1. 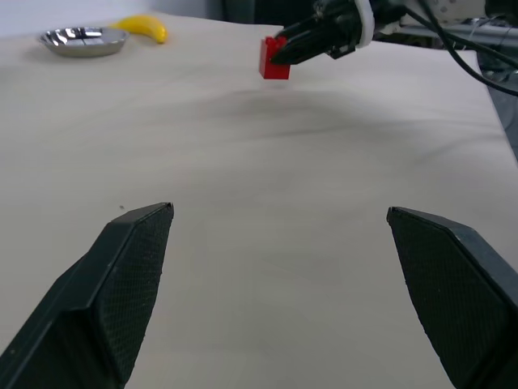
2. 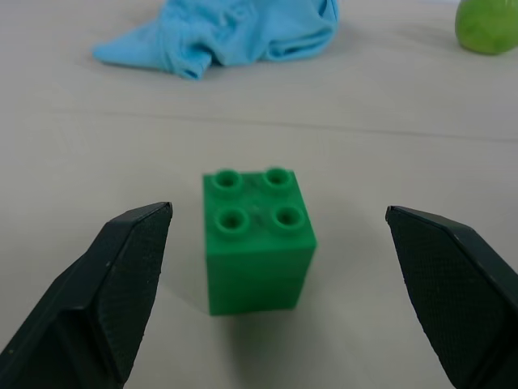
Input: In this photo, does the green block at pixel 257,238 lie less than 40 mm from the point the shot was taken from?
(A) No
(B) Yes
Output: A
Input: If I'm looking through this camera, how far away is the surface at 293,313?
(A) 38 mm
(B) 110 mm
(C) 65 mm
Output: B
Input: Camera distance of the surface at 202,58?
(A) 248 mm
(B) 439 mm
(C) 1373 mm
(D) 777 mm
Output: A
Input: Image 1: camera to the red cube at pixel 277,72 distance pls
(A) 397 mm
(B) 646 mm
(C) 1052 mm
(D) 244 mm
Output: A
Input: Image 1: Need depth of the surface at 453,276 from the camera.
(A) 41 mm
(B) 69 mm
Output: B
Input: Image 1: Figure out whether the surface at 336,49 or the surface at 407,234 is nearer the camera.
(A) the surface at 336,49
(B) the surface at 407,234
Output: B
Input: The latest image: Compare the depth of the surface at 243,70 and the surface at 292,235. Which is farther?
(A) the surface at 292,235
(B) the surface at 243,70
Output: B
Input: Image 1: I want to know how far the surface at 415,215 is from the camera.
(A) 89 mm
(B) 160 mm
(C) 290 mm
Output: A
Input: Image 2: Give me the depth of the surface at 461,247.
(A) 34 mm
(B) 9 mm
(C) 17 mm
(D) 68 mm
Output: D
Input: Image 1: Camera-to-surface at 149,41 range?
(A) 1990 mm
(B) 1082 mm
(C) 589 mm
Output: C
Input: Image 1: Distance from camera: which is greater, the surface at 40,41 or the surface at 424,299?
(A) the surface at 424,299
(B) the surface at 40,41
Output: B
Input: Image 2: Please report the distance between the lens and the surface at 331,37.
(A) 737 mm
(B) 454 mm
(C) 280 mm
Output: C
